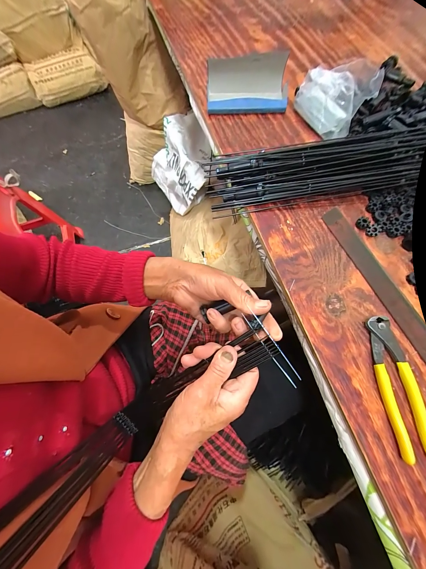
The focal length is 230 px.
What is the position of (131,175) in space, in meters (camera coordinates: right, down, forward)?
(-0.496, -0.662, 1.365)

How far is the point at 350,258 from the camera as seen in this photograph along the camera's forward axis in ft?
1.157

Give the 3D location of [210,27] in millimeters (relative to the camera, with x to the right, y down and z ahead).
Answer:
(-5, -688, 604)

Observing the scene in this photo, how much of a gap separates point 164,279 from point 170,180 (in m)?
0.745

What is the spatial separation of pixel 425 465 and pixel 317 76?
22.90 inches

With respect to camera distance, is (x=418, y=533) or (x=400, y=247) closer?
(x=418, y=533)

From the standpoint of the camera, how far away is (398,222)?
361mm

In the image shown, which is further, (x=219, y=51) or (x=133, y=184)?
(x=133, y=184)

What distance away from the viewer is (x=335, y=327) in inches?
12.50

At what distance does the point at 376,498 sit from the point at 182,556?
2.308 feet

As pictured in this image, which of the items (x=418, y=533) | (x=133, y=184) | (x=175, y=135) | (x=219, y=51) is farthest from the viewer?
(x=133, y=184)

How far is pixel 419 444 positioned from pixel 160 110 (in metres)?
1.251

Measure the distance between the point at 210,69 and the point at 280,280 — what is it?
0.470 metres

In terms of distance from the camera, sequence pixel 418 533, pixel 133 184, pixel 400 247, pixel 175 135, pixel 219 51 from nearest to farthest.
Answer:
pixel 418 533 → pixel 400 247 → pixel 219 51 → pixel 175 135 → pixel 133 184

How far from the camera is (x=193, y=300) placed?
282 millimetres

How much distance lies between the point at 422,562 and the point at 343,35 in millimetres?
970

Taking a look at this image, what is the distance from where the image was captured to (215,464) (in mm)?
371

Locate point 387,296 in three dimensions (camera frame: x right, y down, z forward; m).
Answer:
(0.251, 0.018, 0.323)

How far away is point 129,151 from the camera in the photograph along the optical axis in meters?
1.244

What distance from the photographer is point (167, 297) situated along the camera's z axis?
29.6 cm

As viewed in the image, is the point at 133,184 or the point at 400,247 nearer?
the point at 400,247

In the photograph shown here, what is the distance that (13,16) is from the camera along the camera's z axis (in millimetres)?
1496

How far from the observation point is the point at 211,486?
822mm
